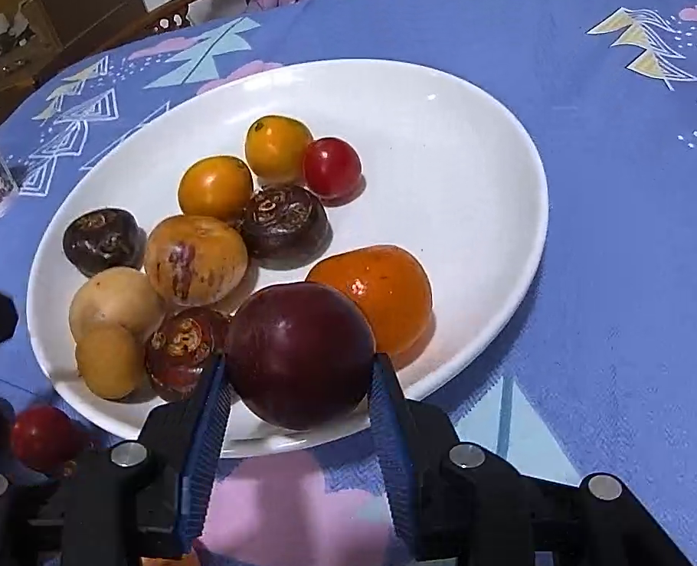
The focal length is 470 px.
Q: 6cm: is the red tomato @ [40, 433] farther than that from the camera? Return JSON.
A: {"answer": true}
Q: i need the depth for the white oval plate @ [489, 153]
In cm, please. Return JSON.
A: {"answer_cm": 21.8}
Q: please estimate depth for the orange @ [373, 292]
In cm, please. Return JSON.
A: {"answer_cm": 14.7}
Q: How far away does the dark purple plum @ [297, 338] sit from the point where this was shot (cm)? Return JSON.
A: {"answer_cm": 10.8}
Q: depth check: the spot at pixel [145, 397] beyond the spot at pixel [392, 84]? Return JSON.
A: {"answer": false}
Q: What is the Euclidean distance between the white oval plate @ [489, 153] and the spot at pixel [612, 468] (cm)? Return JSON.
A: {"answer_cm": 15.2}
